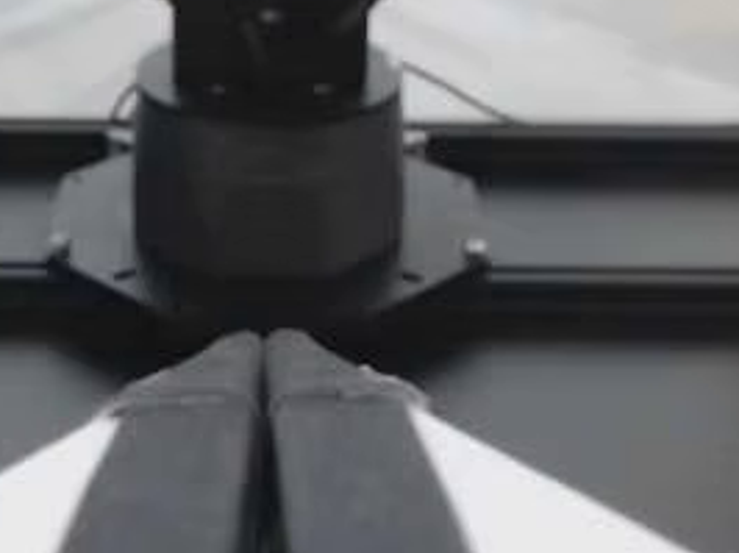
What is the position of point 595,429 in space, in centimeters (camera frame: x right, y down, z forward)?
(8.9, 6.0, 70.2)

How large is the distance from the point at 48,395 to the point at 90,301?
2.42 inches

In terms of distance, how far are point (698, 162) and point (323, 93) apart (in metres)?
0.28

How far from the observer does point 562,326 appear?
77.1cm

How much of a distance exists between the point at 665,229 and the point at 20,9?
378mm

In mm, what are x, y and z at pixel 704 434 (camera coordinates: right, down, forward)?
(130, 62, 700)

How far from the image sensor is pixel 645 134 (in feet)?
3.01

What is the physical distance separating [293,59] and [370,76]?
0.05 meters

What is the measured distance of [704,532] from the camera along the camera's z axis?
2.110ft

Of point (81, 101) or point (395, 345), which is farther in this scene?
point (81, 101)

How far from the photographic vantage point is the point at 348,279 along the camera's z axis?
2.436 feet

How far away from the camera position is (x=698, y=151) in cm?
91.7

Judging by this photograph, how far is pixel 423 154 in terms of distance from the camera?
922mm

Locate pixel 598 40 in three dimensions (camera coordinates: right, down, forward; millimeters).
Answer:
(129, -134, 1011)

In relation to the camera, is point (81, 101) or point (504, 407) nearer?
point (504, 407)

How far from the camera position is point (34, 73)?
99.7cm

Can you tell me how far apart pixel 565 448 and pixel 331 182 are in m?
0.14

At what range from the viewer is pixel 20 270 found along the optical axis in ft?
2.54

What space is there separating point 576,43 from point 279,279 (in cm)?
34.5

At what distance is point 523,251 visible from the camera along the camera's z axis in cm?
83.4
